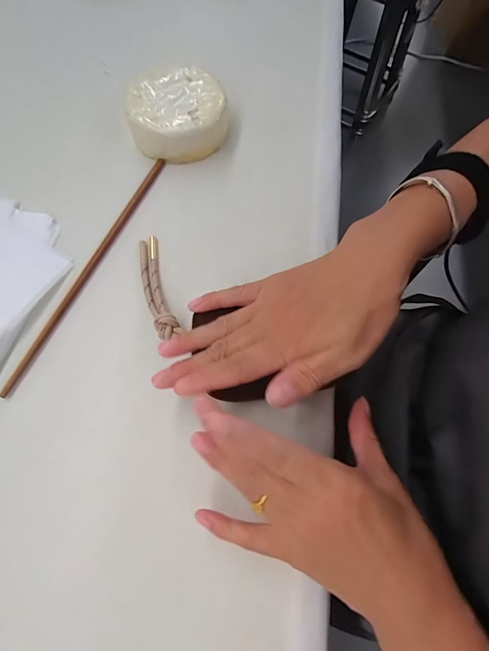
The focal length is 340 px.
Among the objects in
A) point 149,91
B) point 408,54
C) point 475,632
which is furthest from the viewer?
point 408,54

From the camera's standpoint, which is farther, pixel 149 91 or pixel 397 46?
pixel 397 46

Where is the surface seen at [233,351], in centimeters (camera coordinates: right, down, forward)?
(-0.7, 1.7, 22.0)

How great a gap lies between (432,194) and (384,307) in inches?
3.37

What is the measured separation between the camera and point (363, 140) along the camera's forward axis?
1.533 metres

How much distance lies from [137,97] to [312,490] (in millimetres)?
358

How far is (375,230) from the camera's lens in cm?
21.4

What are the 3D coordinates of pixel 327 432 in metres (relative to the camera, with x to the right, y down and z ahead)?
(0.060, 0.078, 0.249)

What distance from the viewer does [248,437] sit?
182 mm

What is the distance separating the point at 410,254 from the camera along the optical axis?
0.677ft

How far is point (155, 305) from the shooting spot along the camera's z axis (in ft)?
0.906

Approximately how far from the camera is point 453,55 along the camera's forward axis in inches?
63.99

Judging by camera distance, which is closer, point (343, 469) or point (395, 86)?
point (343, 469)

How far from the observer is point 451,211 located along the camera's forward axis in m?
0.224

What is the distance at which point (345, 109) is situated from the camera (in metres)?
1.375

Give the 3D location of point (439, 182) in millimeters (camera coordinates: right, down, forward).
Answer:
(127, -93, 223)

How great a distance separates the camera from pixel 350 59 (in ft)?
5.238

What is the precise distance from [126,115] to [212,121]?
79 millimetres

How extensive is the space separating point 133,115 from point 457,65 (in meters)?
2.003

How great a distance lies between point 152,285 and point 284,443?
17.0 cm

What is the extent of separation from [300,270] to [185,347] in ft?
0.308

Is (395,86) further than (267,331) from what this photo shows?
Yes

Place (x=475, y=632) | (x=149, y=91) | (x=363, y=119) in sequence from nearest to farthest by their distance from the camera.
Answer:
(x=475, y=632), (x=149, y=91), (x=363, y=119)
